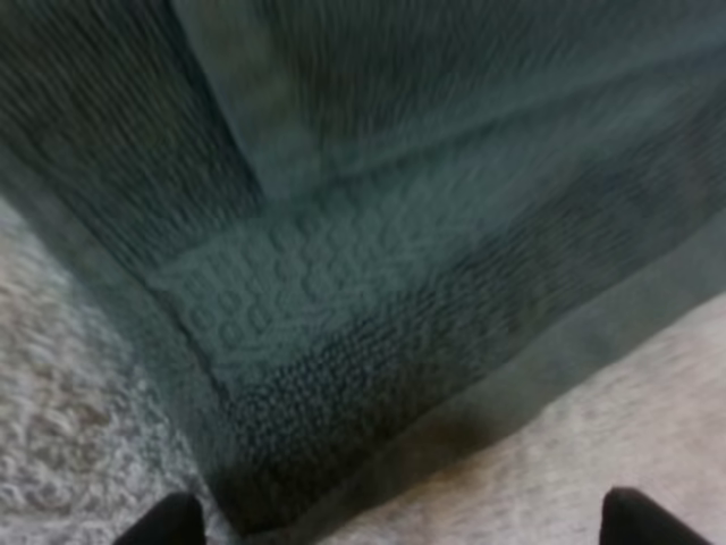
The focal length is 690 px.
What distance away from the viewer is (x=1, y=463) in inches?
4.01

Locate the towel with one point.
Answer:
(374, 284)

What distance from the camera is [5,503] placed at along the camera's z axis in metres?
0.104
